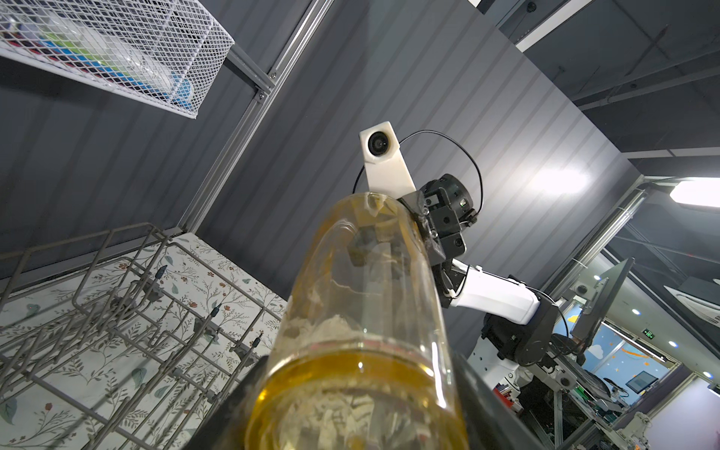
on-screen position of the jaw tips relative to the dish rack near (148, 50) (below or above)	below
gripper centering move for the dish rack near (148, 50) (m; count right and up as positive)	-0.20, 0.12
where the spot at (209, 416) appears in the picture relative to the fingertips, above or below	below
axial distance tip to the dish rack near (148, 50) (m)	0.22
